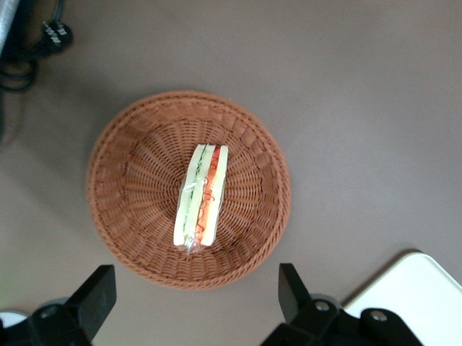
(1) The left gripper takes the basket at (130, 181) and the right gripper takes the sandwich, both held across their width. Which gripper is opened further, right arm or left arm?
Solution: Left arm.
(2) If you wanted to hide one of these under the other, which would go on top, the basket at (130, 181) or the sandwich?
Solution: The basket.
